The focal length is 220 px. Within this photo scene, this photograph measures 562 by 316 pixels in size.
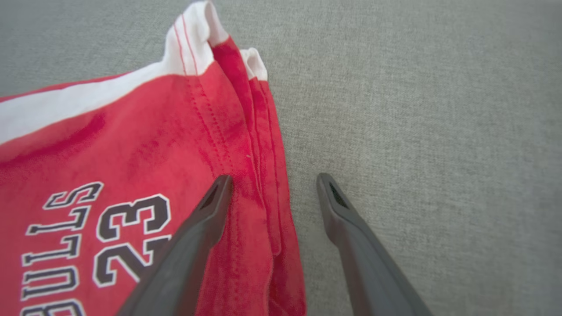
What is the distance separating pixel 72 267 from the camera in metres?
0.090

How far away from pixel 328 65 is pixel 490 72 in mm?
94

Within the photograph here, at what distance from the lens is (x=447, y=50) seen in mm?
125

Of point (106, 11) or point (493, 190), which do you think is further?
point (106, 11)

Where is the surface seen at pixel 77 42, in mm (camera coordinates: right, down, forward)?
(-160, -103, 159)

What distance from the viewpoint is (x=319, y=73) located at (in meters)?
0.125

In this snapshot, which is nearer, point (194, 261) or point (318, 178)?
point (194, 261)

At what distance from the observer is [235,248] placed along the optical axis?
0.306ft

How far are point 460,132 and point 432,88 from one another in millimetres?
29

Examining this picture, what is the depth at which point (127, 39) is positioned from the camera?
153 mm

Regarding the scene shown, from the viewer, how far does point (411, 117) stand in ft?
0.364

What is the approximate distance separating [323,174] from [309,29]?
102mm

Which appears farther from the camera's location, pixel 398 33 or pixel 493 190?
pixel 398 33

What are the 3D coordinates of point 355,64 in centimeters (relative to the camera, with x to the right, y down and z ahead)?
(4.4, -6.4, 12.6)

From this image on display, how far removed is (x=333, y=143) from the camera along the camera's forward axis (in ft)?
0.360

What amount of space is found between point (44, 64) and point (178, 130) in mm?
151

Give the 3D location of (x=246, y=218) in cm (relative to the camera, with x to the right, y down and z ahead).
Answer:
(-1.6, 2.1, 9.8)

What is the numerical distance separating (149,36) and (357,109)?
15.6cm

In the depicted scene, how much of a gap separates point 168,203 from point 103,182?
0.122 feet

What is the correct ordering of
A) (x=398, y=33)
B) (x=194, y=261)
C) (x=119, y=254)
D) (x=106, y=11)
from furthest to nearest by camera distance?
(x=106, y=11)
(x=398, y=33)
(x=119, y=254)
(x=194, y=261)

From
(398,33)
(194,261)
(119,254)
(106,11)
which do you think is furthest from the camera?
(106,11)

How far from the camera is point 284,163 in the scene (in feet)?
0.350

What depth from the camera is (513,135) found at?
104mm
